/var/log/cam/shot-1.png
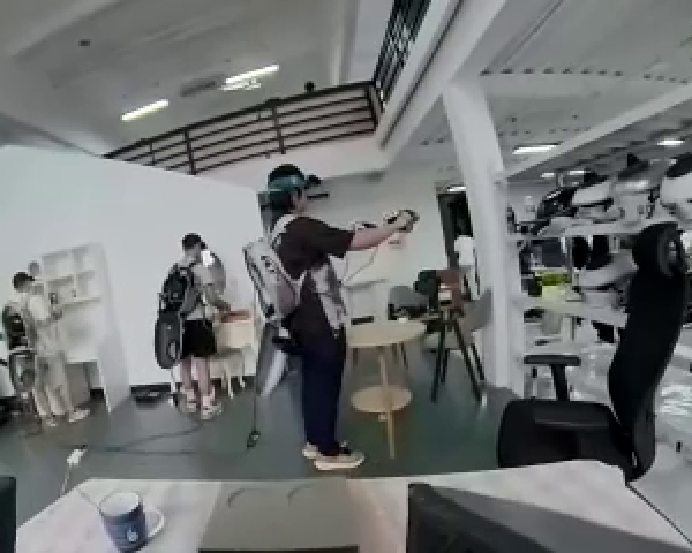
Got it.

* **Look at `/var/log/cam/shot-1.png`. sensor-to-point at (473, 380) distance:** 2.57 metres
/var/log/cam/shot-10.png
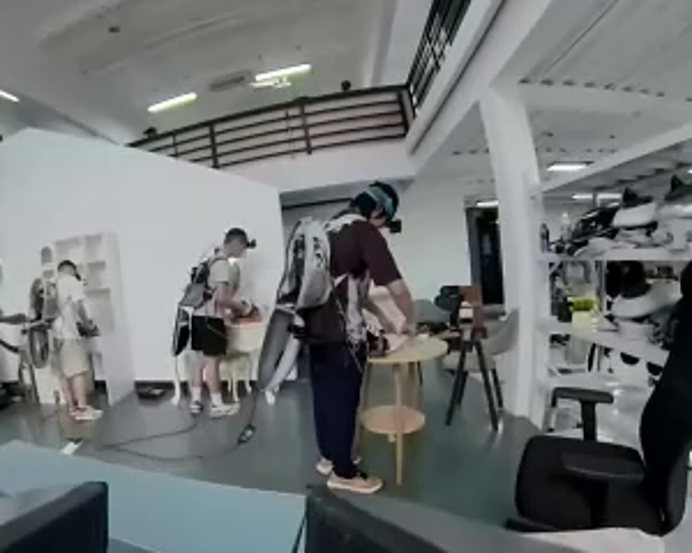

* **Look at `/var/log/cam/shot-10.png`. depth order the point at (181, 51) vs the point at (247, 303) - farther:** the point at (181, 51)
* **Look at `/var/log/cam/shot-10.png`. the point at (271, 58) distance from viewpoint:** 6.97 metres
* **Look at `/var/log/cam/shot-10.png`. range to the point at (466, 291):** 5.95 metres
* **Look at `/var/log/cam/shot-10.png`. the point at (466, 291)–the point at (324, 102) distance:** 3.61 metres
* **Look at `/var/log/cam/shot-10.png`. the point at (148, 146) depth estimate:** 4.85 metres
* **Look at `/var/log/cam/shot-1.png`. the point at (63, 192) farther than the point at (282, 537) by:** 2.70 metres
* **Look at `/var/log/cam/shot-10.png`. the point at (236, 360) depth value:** 3.10 metres
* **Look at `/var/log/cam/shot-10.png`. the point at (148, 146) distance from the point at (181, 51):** 2.62 metres
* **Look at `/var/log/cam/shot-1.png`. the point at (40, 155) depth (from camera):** 3.07 metres
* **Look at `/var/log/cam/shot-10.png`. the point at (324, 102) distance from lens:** 5.05 metres
